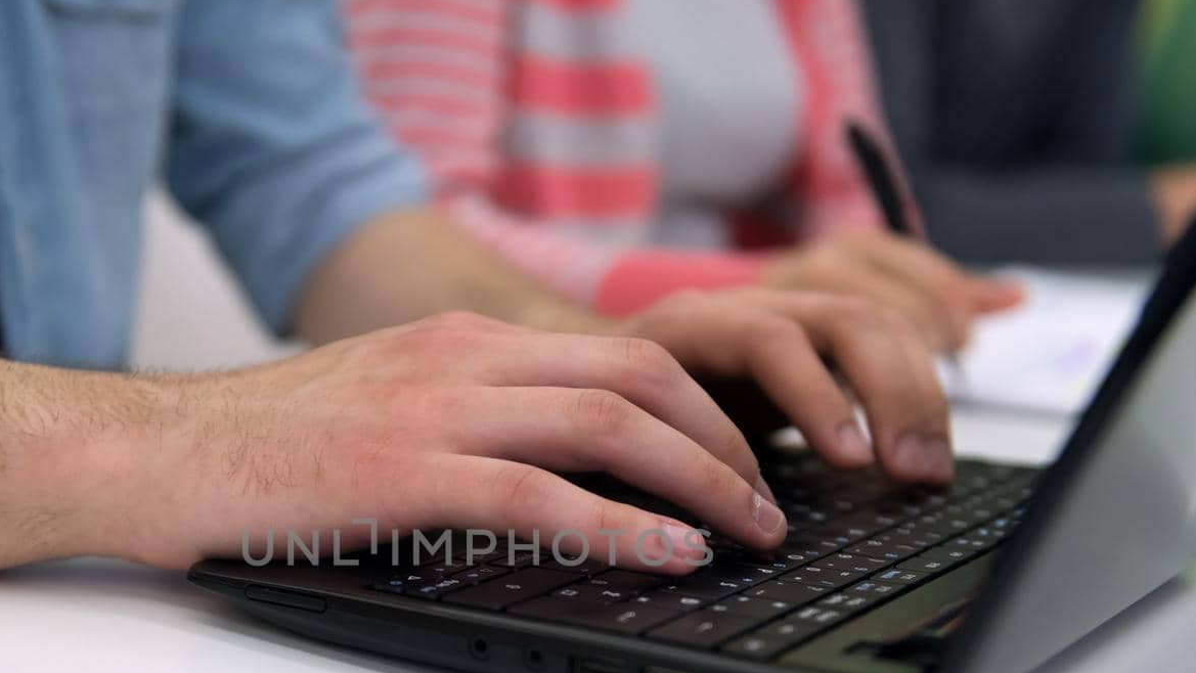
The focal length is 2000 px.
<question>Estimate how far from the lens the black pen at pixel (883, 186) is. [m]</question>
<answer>1.03 m</answer>
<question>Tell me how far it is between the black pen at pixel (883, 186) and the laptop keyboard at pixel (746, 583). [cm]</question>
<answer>56 cm</answer>
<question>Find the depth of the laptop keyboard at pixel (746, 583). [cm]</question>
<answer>52 cm</answer>
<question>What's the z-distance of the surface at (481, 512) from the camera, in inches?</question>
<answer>21 in</answer>
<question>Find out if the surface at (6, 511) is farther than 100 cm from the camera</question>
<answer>No</answer>
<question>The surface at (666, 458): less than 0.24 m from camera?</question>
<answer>No</answer>
